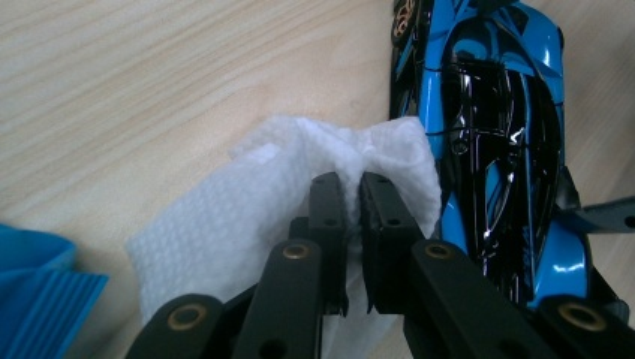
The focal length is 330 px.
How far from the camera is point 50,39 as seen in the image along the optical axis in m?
0.108

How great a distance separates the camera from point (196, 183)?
0.355 feet

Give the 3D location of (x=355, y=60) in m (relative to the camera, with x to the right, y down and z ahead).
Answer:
(0.016, -0.050, 0.135)

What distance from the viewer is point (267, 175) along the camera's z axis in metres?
0.089

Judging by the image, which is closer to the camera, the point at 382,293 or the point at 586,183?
the point at 382,293

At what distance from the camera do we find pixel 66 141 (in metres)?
0.102

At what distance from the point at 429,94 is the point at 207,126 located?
7.8 centimetres

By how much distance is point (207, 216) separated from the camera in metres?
0.087

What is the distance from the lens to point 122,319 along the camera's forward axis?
0.094m

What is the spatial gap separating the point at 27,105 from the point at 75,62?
0.066 ft

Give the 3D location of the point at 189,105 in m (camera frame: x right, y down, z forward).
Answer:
(-0.045, -0.026, 0.114)

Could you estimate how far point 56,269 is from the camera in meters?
0.062

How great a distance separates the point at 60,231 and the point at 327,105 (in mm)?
97

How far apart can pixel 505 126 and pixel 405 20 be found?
0.062m

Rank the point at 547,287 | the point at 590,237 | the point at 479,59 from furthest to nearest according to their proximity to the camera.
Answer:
the point at 590,237, the point at 479,59, the point at 547,287

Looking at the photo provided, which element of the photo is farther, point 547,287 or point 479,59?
point 479,59

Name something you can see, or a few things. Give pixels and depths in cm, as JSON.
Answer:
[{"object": "white textured wipe", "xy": [247, 202], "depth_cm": 8.5}]

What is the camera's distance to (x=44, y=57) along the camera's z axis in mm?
106
